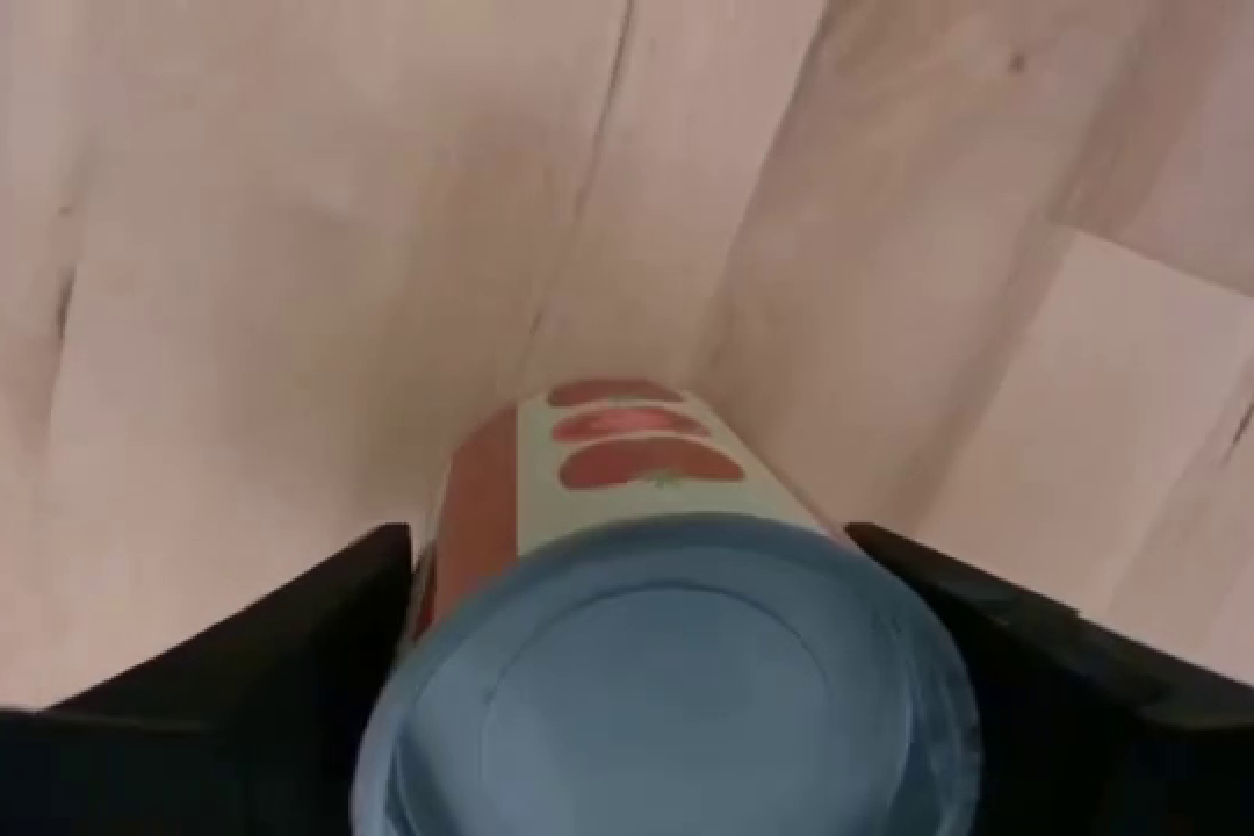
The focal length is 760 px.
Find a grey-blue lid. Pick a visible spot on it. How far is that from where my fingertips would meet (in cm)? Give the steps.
Where the fingertips would meet: at (638, 550), depth ≈ 10.9 cm
Grey-blue lid: at (697, 681), depth ≈ 7.7 cm
Forward = object depth - fingertip depth = 7.7 - 10.9 = -3.2 cm
Right of the fingertips ≈ 0.3 cm
Down from the fingertips ≈ 0.8 cm
Distance = √(forward² + right² + down²) = √((-3.2)² + 0.3² + 0.8²) = 3.3 cm
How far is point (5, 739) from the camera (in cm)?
3.8
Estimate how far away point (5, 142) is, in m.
0.101
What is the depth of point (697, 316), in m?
0.115
